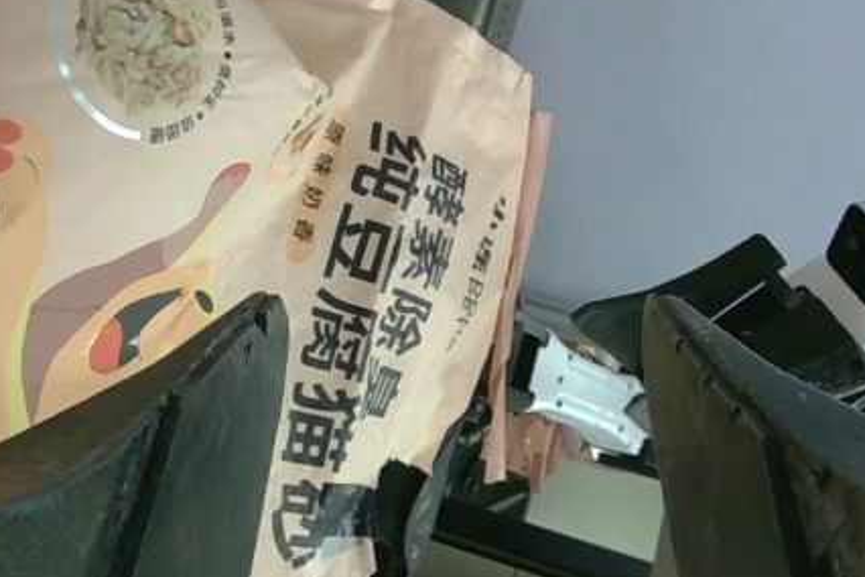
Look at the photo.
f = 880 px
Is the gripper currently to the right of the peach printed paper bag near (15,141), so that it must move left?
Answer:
yep
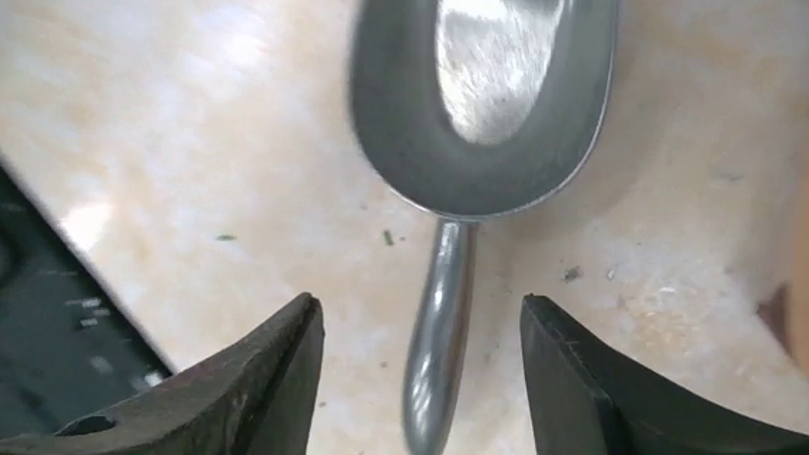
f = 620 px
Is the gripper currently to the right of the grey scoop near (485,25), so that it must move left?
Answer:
nope
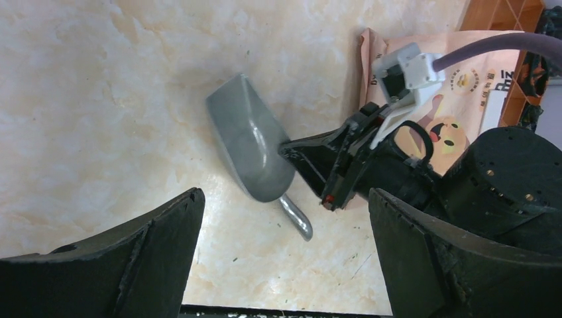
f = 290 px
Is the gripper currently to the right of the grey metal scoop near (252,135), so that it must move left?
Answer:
yep
